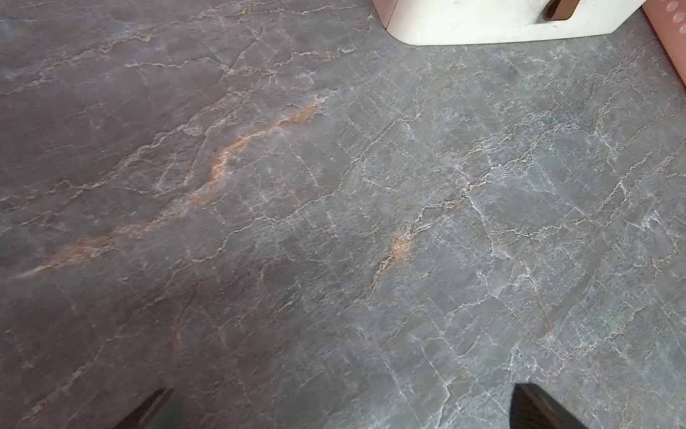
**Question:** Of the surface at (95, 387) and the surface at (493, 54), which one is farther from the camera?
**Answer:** the surface at (493, 54)

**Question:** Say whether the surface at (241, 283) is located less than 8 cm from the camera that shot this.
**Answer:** nope

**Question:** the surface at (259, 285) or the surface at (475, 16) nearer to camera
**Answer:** the surface at (259, 285)

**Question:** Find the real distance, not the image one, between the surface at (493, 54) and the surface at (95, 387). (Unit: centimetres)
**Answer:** 33.7 cm

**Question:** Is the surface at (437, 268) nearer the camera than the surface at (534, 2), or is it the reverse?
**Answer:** the surface at (437, 268)

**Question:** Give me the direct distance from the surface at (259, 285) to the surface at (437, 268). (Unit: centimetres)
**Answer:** 10.2 cm

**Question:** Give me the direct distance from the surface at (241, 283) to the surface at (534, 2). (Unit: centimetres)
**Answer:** 28.9 cm

